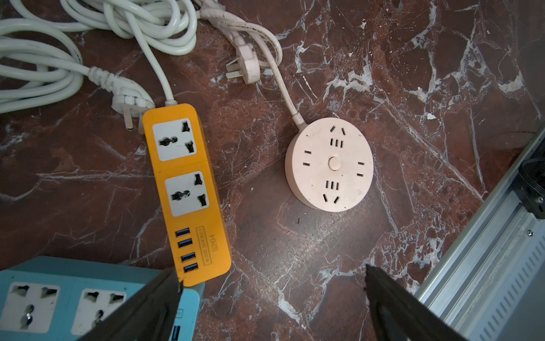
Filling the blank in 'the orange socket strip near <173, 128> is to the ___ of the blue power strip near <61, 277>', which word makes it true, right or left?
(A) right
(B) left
A
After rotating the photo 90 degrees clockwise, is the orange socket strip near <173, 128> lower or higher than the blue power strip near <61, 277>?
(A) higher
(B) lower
B
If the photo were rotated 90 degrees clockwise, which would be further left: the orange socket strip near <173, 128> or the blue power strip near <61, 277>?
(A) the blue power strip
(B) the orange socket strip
A
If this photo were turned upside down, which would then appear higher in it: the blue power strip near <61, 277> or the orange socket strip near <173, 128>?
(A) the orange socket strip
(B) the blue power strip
B
